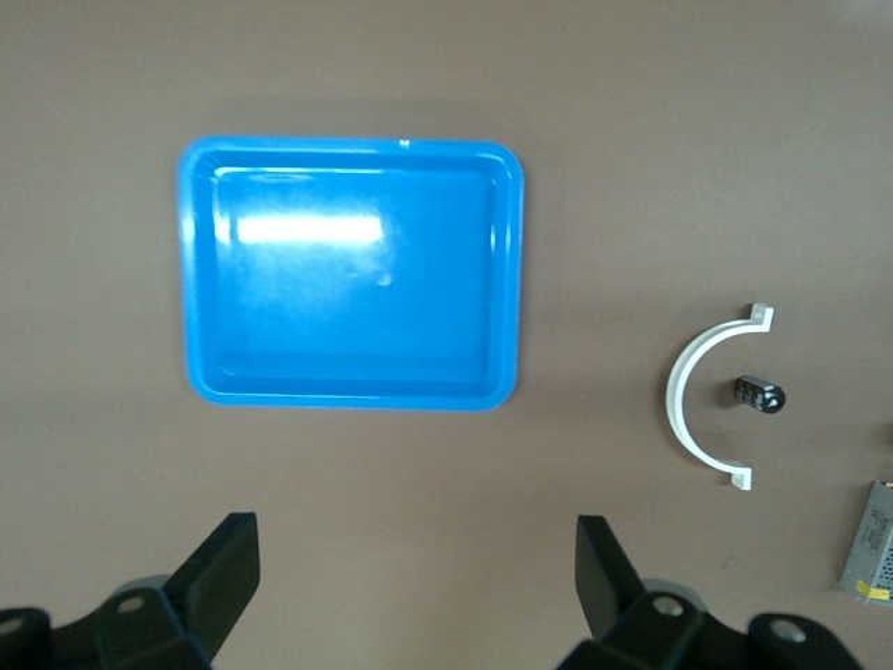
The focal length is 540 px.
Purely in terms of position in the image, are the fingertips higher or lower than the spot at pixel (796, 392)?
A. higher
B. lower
B
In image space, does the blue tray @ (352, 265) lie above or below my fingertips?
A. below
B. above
B
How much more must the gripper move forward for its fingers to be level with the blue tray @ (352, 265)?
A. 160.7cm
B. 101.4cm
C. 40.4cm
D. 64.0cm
C
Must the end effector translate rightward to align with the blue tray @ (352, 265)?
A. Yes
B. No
B
